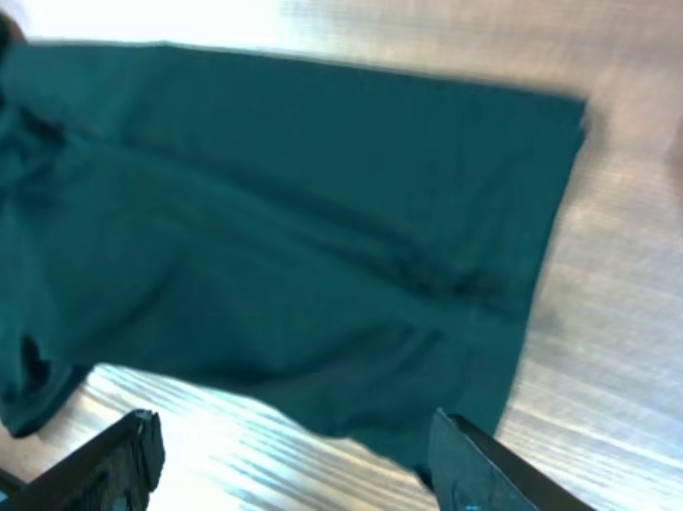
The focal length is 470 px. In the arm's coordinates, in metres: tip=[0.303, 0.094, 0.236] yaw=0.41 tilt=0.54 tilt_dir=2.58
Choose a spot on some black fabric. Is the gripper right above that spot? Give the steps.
Black fabric: pixel (252, 224)
Spot straight below the gripper: (409, 315)
Gap right in the image ≈ -0.119 m
Gap up in the image ≈ 0.064 m
Image right, in the arm's axes = (cos(yaw), sin(yaw)) = (cos(0.41), sin(0.41)) = (0.917, 0.399)
Image up, in the arm's axes = (-sin(yaw), cos(yaw)) = (-0.399, 0.917)
Move = gap right * image right + gap up * image up = -0.119 * (0.917, 0.399) + 0.064 * (-0.399, 0.917) = (-0.135, 0.011) m
New position = tip + move = (0.303, 0.094) + (-0.135, 0.011) = (0.168, 0.105) m
Length of the move = sqrt((-0.135)^2 + 0.011^2) = 0.135 m
Lined up (within 0.02 m)? 0.135 >= 0.02, so no
